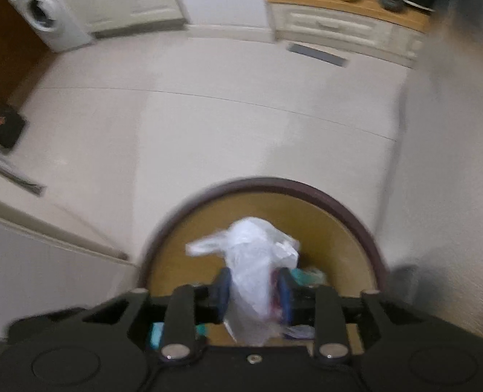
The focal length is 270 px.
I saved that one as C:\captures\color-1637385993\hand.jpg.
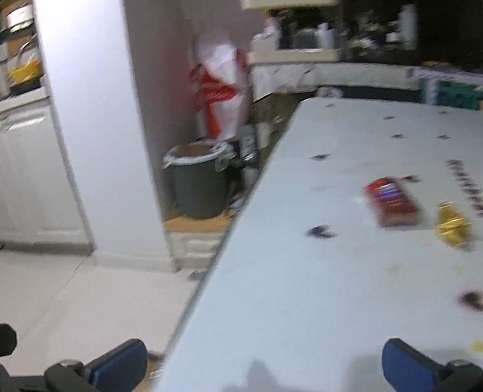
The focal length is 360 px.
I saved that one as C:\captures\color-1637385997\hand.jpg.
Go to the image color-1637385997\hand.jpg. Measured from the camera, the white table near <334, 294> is 13 inches away.
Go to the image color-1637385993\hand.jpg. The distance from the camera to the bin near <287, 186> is 9 inches.
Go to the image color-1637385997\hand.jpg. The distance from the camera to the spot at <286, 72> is 48 inches.
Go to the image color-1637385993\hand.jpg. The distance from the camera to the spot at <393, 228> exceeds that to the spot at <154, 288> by 10 inches.
